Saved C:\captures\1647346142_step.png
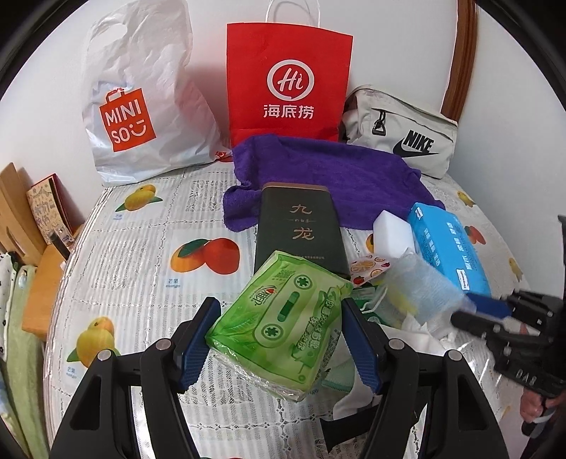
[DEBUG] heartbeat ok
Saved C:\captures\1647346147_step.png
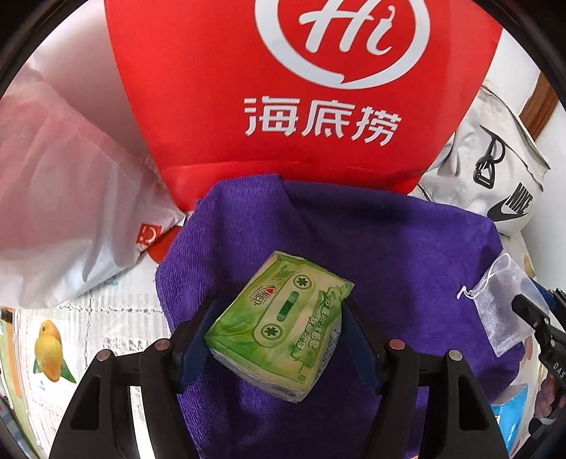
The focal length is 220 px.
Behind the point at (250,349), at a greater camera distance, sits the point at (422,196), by 13.7 cm.
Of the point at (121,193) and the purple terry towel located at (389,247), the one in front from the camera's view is the point at (121,193).
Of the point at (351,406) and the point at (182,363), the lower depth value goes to the point at (182,363).
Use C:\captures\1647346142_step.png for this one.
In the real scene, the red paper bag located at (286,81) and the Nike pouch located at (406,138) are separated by 29.3 cm, point to point.
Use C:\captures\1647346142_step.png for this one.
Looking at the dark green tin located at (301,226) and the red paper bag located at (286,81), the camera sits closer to the dark green tin.
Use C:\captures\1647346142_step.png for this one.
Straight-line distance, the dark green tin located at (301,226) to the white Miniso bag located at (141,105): 28.2 cm.
